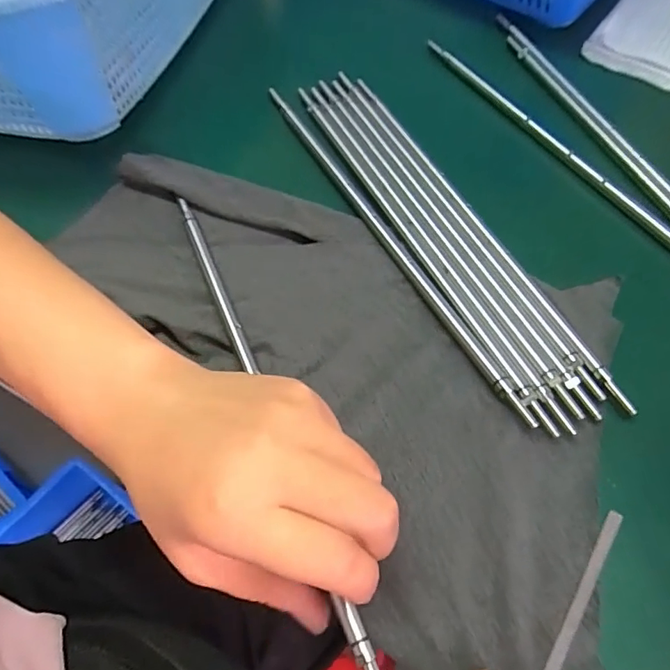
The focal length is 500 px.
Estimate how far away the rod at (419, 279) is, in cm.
27.6
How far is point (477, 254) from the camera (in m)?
0.280
